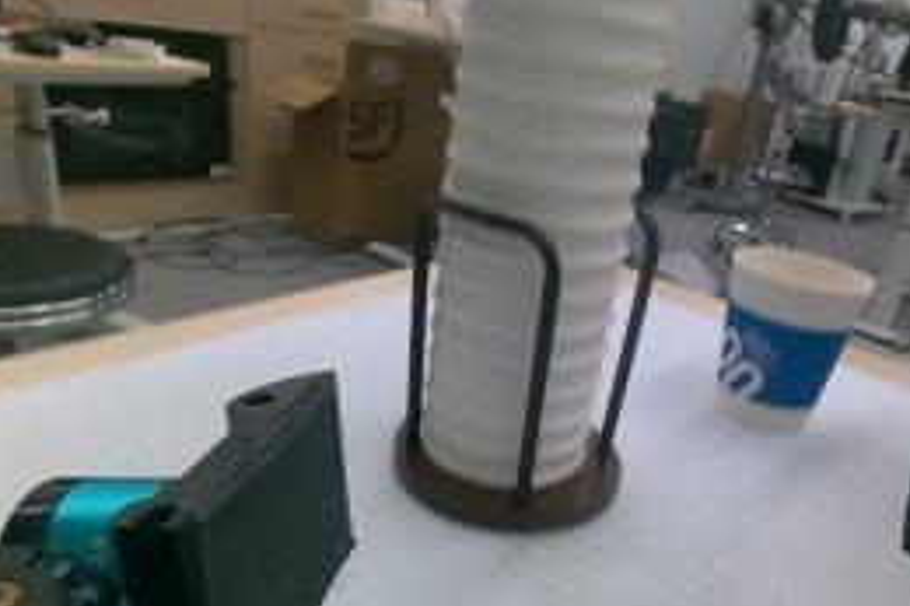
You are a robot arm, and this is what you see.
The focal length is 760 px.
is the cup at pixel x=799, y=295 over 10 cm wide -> No.
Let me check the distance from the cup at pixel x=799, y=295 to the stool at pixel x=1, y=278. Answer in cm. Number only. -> 103.0
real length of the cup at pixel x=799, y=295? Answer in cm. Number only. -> 11.2
